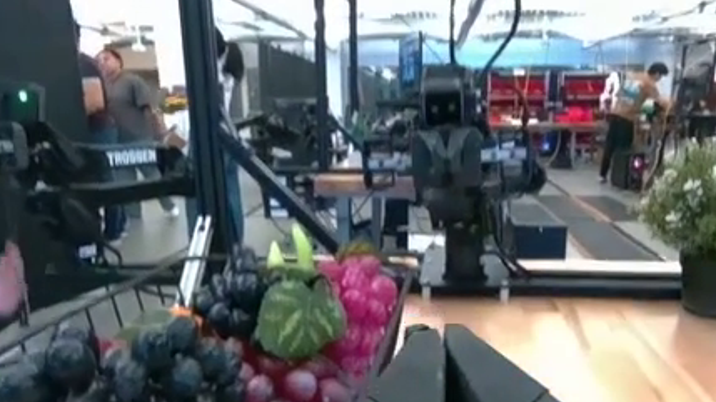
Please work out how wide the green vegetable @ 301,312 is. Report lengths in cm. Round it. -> 5 centimetres
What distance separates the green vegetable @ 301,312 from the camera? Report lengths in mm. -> 314 millimetres
